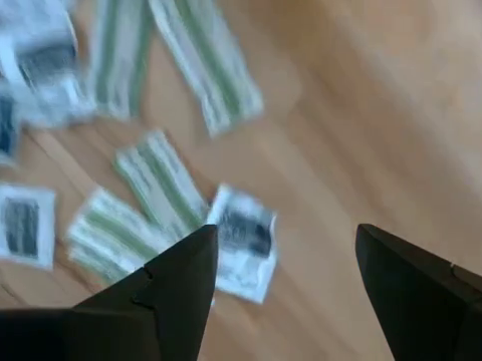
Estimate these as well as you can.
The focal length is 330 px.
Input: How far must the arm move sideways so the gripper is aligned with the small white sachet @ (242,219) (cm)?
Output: 2.1 centimetres left to line up with the small white sachet @ (242,219).
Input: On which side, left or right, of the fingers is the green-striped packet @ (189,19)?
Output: Left for the green-striped packet @ (189,19).
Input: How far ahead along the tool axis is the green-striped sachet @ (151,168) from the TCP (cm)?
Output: Close to 8.2 centimetres.
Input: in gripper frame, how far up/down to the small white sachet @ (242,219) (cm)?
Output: The gripper's vertical error to the small white sachet @ (242,219), expressed in its own frame, is 3.0 centimetres down.
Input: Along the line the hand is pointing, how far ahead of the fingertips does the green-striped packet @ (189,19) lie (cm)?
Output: Looks like 9.8 centimetres.
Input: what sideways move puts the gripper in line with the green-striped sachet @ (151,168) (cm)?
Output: For the green-striped sachet @ (151,168): 7.3 centimetres left.
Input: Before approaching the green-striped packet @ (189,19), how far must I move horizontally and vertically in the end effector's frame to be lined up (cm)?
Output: Aligning the claw with the green-striped packet @ (189,19) in the gripper frame takes 4.9 centimetres left and 7.6 centimetres up.
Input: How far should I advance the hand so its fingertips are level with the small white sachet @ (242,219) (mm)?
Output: 71 millimetres more.
